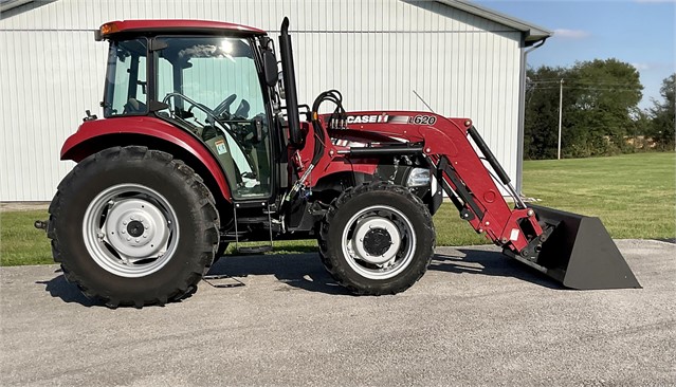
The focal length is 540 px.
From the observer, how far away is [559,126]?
42781 mm

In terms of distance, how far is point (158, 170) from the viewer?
13.8 ft

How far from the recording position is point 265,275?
5.37 m

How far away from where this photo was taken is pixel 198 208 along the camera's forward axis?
4223 millimetres

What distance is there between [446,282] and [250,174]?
206 centimetres

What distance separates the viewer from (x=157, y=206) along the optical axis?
4.36 m

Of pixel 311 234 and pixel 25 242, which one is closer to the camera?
pixel 311 234

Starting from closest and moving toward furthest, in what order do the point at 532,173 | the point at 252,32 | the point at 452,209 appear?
the point at 252,32 < the point at 452,209 < the point at 532,173

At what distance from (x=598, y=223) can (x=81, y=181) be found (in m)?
4.32

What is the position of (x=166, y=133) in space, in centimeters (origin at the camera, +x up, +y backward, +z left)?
(48, -430, 137)

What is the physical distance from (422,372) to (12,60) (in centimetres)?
1238

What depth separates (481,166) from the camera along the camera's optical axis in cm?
491

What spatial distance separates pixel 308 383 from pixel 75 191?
2496 millimetres

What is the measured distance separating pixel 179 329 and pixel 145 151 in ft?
4.66

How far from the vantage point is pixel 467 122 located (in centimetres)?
496

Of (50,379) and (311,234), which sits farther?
(311,234)

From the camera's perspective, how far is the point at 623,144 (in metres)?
45.1

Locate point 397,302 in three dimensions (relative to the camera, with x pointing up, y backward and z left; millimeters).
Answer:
(-887, -4355, -480)

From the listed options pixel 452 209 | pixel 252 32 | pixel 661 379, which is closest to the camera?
pixel 661 379

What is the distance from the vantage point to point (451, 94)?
1262 cm

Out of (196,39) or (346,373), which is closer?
(346,373)

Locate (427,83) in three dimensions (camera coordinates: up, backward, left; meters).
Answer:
(2.59, -12.59, -2.10)

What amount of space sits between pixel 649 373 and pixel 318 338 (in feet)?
6.50
